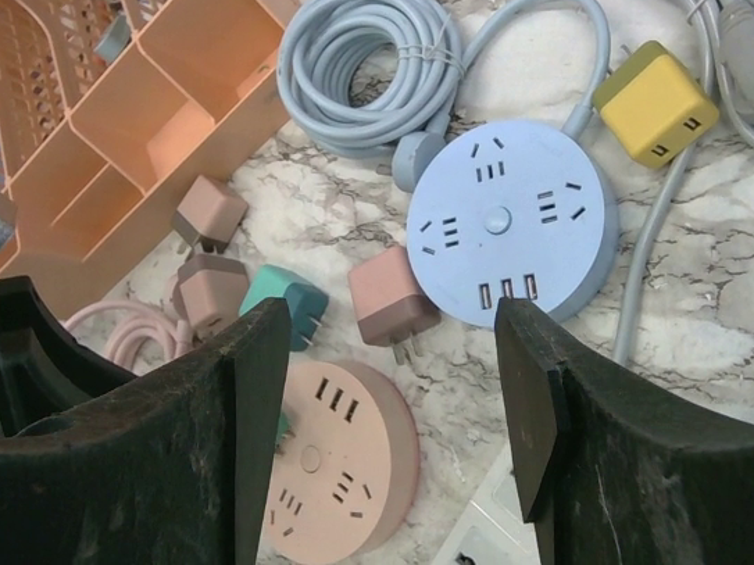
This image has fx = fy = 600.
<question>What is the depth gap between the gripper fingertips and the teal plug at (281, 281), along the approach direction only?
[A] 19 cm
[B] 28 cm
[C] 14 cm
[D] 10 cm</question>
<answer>[C]</answer>
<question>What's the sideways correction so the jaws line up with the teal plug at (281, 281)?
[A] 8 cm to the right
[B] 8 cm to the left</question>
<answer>[B]</answer>
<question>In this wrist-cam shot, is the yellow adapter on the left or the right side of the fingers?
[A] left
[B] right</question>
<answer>[B]</answer>
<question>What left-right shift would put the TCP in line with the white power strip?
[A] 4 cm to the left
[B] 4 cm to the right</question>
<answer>[B]</answer>
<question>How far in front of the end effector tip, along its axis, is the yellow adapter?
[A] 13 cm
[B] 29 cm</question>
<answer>[A]</answer>
